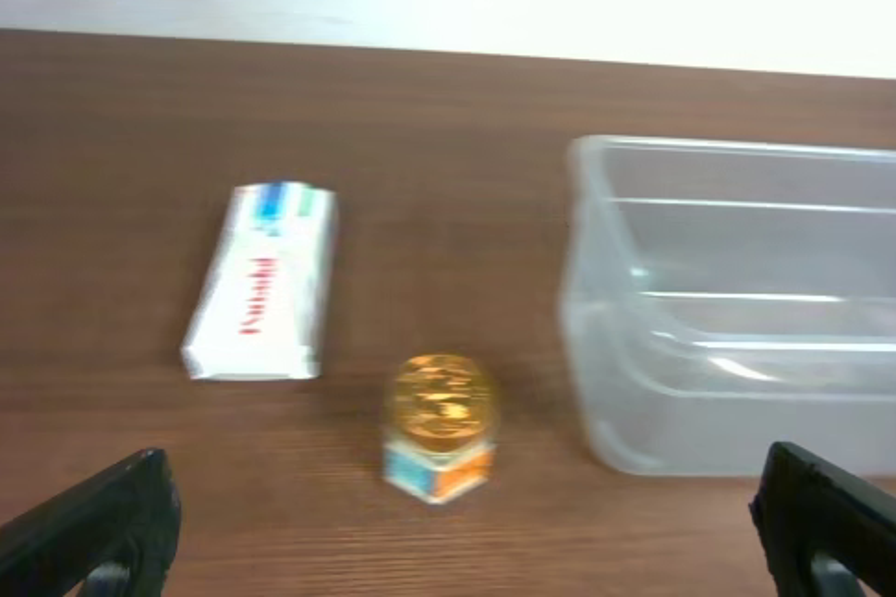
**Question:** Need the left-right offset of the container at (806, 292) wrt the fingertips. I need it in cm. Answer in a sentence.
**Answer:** Measured sideways from the fingers, the position of the container at (806, 292) is 20.3 centimetres to the right.

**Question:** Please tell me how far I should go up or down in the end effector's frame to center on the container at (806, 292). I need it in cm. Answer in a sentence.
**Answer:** The up/down move of the end effector in its own frame that lines it up with the container at (806, 292) is 10.3 centimetres down.

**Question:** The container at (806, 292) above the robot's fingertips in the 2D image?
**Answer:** Yes.

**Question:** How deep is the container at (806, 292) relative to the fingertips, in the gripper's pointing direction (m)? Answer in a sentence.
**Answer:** Along where the gripper points, the separation between its tips and the container at (806, 292) is 0.249 metres.

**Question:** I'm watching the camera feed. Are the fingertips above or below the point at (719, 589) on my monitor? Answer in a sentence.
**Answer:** The fingertips appear above the point at (719, 589) in the image.

